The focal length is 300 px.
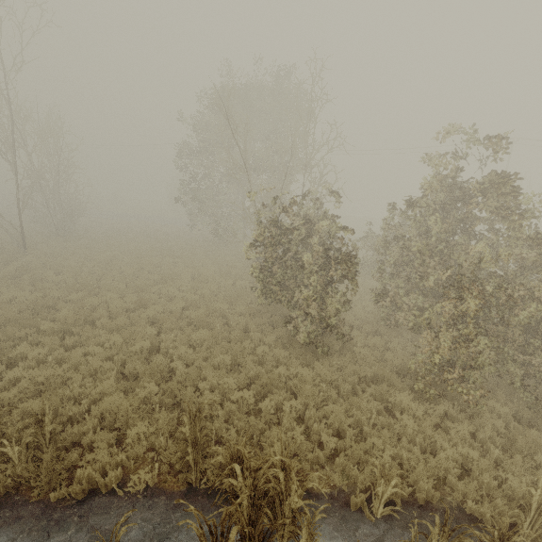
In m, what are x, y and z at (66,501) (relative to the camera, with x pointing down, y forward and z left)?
(3.98, 5.19, 3.52)

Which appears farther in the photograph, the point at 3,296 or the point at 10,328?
the point at 3,296

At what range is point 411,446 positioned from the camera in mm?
6375

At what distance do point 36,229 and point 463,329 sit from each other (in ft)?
114

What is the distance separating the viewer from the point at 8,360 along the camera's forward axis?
28.0ft

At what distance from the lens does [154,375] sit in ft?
26.6

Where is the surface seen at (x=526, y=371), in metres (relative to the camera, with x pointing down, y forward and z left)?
(2.72, 7.97, -6.88)

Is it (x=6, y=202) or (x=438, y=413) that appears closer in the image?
(x=438, y=413)

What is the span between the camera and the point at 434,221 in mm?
8991

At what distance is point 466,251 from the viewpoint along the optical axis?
868 cm

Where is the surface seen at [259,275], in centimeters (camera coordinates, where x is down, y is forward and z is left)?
(17, 990, 36)

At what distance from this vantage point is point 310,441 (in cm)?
667

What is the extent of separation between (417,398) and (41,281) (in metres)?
17.1

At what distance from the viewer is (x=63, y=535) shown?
187 inches

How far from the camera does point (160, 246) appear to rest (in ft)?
79.1

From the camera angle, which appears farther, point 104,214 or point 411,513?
point 104,214

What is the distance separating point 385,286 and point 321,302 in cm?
428

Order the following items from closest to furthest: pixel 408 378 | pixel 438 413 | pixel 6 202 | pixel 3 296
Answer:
pixel 438 413 → pixel 408 378 → pixel 3 296 → pixel 6 202

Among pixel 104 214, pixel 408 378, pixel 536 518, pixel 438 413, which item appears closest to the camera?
pixel 536 518

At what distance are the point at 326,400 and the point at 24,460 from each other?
646 cm

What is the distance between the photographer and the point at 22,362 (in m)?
8.34

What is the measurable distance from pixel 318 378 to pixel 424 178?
6.44 m

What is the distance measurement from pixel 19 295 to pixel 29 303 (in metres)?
1.52
